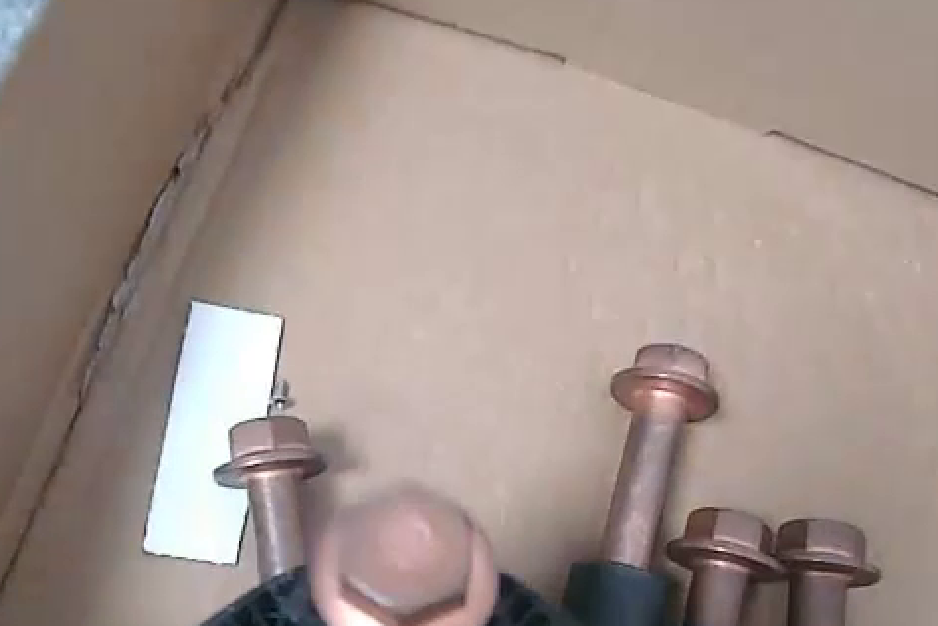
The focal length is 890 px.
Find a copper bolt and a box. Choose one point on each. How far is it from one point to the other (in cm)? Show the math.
Copper bolt: at (667, 391), depth ≈ 16.9 cm
Box: at (412, 163), depth ≈ 18.8 cm
Offset across the image ≈ 6.9 cm
Depth offset = 18.8 − 16.9 = 1.9 cm
Total distance = √(offset across the image² + depth offset²) = √(6.9² + 1.9²) = 7.2 cm
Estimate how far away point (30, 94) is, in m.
0.12
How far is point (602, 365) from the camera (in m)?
0.18
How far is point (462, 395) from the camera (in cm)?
17.5
